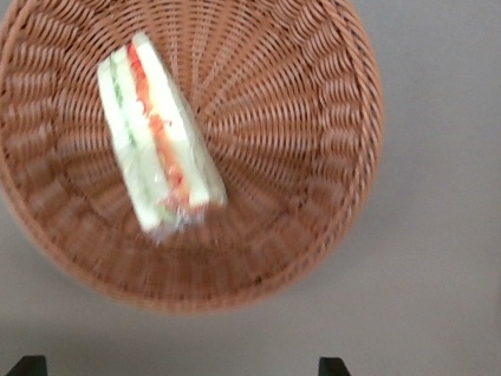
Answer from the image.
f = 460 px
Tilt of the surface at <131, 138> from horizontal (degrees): 45°
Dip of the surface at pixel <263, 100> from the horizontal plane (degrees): 4°
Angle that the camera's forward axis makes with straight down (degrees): 15°
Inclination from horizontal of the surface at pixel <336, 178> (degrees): 63°
